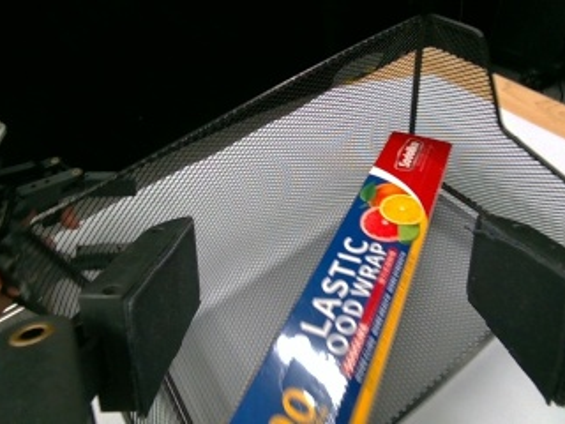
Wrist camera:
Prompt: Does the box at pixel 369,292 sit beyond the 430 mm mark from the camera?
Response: no

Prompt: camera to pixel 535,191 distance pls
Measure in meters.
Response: Approximately 0.287 m.

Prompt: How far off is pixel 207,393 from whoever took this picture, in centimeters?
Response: Depth: 28.6 cm.

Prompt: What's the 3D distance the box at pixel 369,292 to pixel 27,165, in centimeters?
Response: Close to 29.1 cm.

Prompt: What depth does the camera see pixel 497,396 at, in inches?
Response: 9.9 in or so.

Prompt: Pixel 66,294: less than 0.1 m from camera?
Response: no

